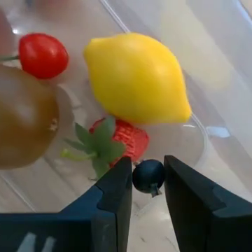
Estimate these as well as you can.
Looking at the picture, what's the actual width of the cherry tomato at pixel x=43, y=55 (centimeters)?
2.5cm.
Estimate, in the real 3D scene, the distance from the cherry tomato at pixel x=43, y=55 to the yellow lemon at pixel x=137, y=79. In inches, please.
2.0in.
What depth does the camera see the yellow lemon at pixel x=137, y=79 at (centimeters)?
10.3cm.
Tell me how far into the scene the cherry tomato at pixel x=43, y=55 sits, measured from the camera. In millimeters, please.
116mm.
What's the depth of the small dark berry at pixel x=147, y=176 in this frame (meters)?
0.096m.
